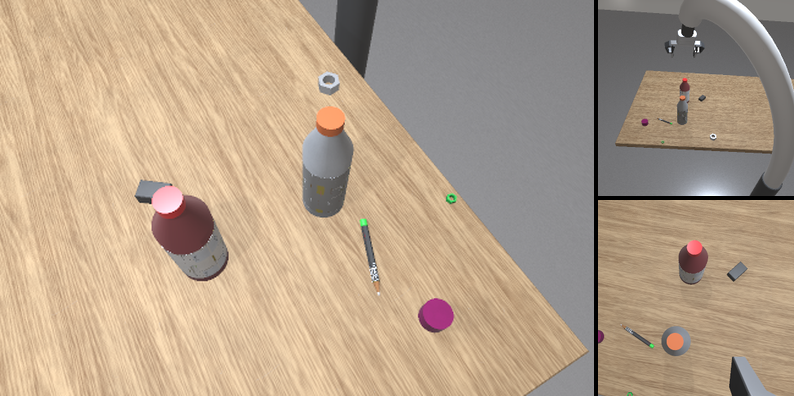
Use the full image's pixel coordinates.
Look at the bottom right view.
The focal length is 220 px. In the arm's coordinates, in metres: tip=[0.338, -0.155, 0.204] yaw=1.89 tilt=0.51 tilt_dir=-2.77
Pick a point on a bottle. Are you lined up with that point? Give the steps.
Bottle: pixel (675, 340)
Where the gripper would land: (674, 349)
Offset right in the picture ≈ 0.003 m
Offset up in the picture ≈ 0.015 m
Picture right, in the arm's axes = (cos(yaw), sin(yaw)) = (cos(1.89), sin(1.89)) = (-0.314, 0.949)
Picture up, in the arm's axes = (-sin(yaw), cos(yaw)) = (-0.949, -0.314)
Move = offset right × picture right + offset up × picture up = 0.003 × (-0.314, 0.949) + 0.015 × (-0.949, -0.314) = (-0.015, -0.002) m
New position = tip + move = (0.338, -0.155) + (-0.015, -0.002) = (0.323, -0.157) m
Length of the move = √((-0.015)² + (-0.002)²) = 0.015 m
Lined up (within 0.02 m)? 0.015 < 0.02, so yes
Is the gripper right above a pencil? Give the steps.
Pencil: pixel (638, 336)
Where the gripper would land: (674, 349)
Offset right in the picture ≈ -0.099 m
Offset up in the picture ≈ 0.022 m
Picture right, in the arm's axes = (cos(yaw), sin(yaw)) = (cos(1.89), sin(1.89)) = (-0.314, 0.949)
Picture up, in the arm's axes = (-sin(yaw), cos(yaw)) = (-0.949, -0.314)
Move = offset right × picture right + offset up × picture up = -0.099 × (-0.314, 0.949) + 0.022 × (-0.949, -0.314) = (0.010, -0.101) m
New position = tip + move = (0.338, -0.155) + (0.010, -0.101) = (0.348, -0.256) m
Length of the move = √(0.010² + (-0.101)²) = 0.101 m
Lined up (within 0.02 m)? 0.101 ≥ 0.02, so no
